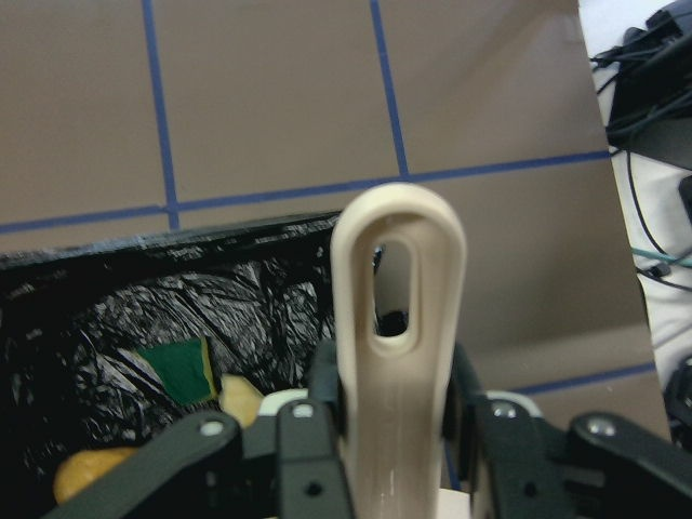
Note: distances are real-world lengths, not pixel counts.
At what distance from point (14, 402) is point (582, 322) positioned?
542 mm

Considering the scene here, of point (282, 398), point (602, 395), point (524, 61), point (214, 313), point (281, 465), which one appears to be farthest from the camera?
point (524, 61)

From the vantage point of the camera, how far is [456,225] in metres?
0.118

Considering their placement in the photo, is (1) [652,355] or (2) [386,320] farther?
(1) [652,355]

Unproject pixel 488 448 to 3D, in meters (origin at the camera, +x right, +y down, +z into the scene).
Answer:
(0.026, 0.036, 0.094)

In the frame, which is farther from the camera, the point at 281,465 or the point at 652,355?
the point at 652,355

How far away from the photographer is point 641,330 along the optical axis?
53.5cm

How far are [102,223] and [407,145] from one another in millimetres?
314

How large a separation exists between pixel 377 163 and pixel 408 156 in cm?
3.4

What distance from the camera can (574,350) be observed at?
0.518m

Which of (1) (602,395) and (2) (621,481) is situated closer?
(2) (621,481)

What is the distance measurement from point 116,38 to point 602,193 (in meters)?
0.542

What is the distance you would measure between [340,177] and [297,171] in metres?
0.044

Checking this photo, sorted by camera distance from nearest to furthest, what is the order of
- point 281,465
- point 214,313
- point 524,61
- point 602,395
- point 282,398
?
point 281,465 < point 282,398 < point 214,313 < point 602,395 < point 524,61

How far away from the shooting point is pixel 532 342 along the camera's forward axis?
512 millimetres

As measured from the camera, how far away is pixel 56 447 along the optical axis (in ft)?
1.396

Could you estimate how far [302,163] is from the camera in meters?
0.514

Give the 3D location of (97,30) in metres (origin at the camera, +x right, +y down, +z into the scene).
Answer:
(-0.259, -0.233, 0.510)

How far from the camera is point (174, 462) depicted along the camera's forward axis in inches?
3.58

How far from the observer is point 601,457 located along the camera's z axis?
99 millimetres

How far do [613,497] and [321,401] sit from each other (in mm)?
62

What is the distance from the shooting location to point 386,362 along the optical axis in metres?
0.141

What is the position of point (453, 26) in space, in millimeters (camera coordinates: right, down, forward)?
(116, -261, 563)
